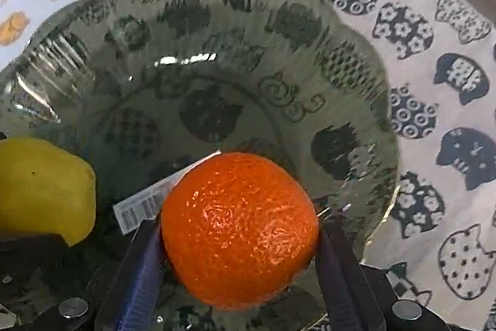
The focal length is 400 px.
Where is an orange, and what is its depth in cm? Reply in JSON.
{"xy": [240, 224], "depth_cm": 10.1}
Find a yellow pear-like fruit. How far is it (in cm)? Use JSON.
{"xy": [19, 186], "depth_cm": 16.2}
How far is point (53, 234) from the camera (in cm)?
16.7
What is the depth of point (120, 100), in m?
0.27
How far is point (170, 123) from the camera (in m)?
0.26
